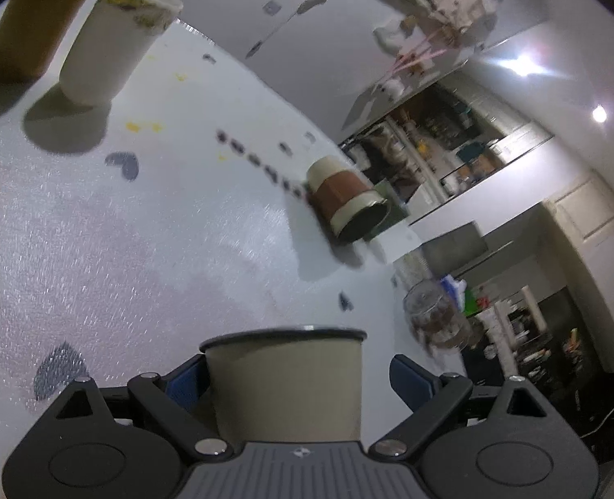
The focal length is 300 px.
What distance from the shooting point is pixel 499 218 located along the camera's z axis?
1.673 meters

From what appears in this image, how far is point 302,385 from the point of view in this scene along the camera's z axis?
0.355 ft

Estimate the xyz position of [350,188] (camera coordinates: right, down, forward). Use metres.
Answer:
(0.052, -0.074, 0.361)

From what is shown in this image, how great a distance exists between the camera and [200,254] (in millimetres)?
198

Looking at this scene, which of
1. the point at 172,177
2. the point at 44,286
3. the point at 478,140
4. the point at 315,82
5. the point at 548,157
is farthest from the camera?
the point at 478,140

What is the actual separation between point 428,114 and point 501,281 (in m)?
2.215

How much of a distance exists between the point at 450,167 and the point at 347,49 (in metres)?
2.104

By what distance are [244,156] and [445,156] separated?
305.6 centimetres

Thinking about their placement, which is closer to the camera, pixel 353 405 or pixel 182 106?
pixel 353 405

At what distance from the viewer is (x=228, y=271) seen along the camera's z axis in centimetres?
21.0

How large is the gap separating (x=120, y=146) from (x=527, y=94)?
8.311 feet

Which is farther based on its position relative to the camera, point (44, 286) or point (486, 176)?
point (486, 176)

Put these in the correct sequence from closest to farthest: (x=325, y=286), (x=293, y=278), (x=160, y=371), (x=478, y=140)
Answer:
(x=160, y=371) → (x=293, y=278) → (x=325, y=286) → (x=478, y=140)

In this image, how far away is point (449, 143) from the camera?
2871 millimetres

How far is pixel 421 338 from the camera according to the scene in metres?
0.470

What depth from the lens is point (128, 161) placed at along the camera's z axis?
0.612ft

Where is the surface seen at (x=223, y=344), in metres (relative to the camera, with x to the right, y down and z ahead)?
(-0.034, 0.038, 0.116)

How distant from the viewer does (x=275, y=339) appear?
10.9 centimetres

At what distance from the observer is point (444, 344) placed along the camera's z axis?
456 millimetres

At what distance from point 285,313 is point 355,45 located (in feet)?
3.811

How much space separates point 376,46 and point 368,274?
1.040 meters

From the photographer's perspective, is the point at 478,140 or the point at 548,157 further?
the point at 478,140

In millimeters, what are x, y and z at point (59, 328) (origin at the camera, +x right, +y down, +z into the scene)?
(-111, 31, 100)
